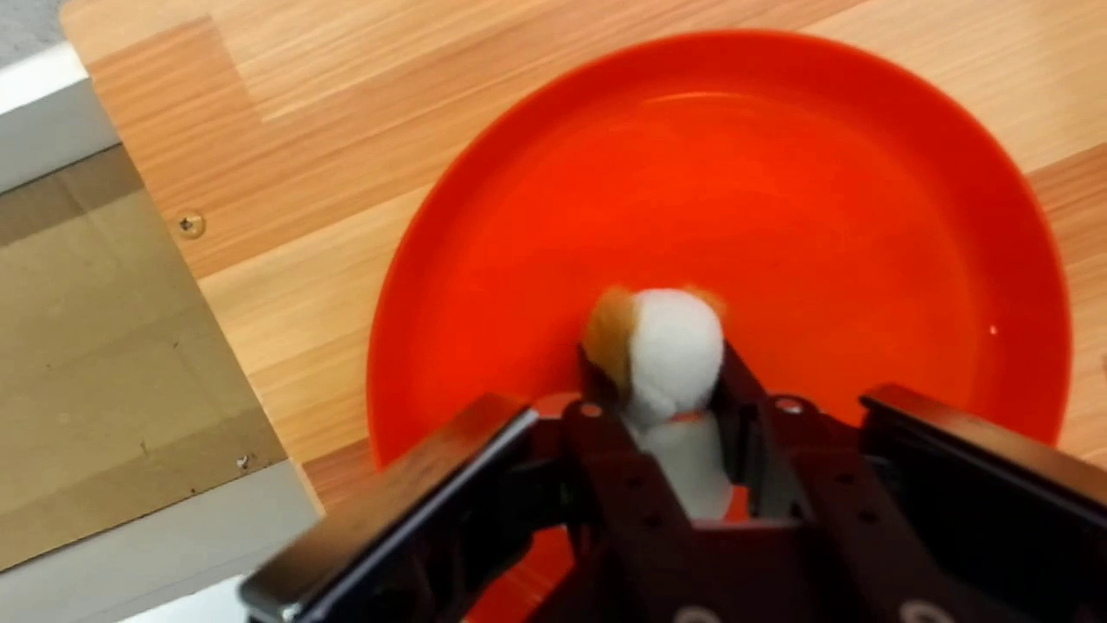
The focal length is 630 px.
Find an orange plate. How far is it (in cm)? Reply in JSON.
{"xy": [778, 198], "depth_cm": 17.5}
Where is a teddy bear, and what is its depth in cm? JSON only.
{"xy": [677, 348], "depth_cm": 14.7}
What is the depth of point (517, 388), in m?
0.19
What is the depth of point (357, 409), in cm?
19.3
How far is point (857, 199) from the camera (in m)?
0.17
